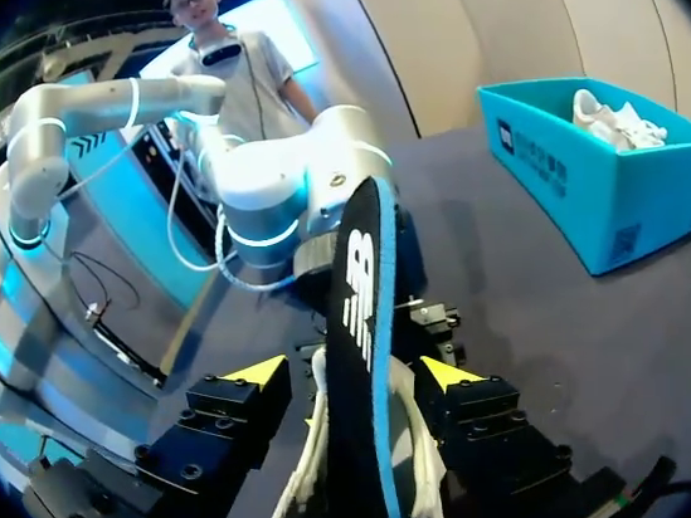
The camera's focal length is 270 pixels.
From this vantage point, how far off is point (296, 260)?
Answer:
The camera sees point (296, 260) at a depth of 166 millimeters.
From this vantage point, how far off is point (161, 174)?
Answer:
The camera sees point (161, 174) at a depth of 2114 millimeters.
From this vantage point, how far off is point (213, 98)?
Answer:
The camera sees point (213, 98) at a depth of 444 millimeters.
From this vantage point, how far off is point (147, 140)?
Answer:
The camera sees point (147, 140) at a depth of 1942 millimeters.
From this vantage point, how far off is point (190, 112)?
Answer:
The camera sees point (190, 112) at a depth of 433 millimeters.
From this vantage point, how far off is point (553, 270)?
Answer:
The camera sees point (553, 270) at a depth of 222 millimeters.
